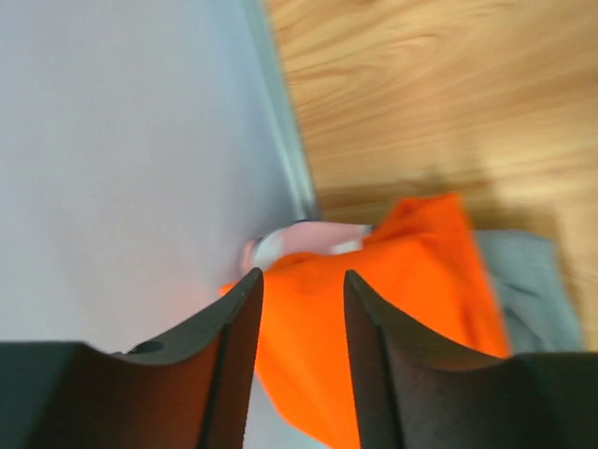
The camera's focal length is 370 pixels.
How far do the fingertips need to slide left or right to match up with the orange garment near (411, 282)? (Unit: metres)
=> Approximately 0.071 metres right.
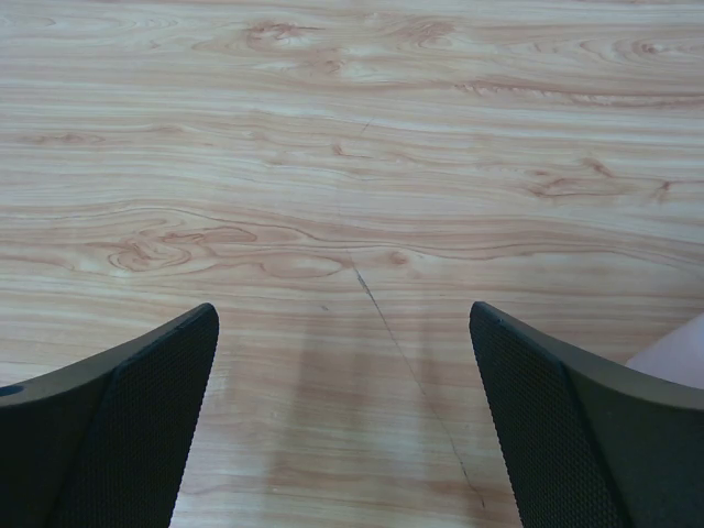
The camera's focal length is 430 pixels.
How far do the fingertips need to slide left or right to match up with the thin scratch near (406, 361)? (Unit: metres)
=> Approximately 0.030 metres right.
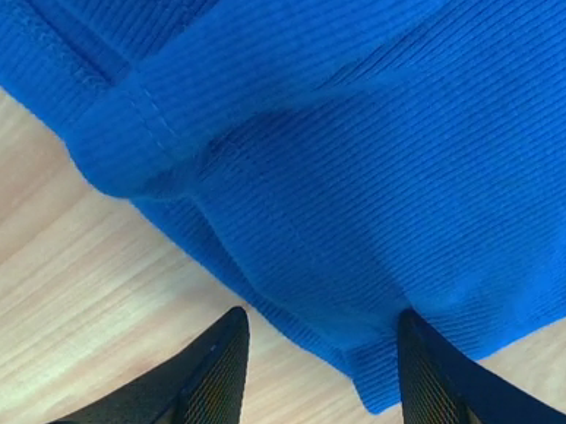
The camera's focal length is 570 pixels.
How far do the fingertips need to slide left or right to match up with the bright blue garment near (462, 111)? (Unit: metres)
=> Approximately 0.029 metres right.
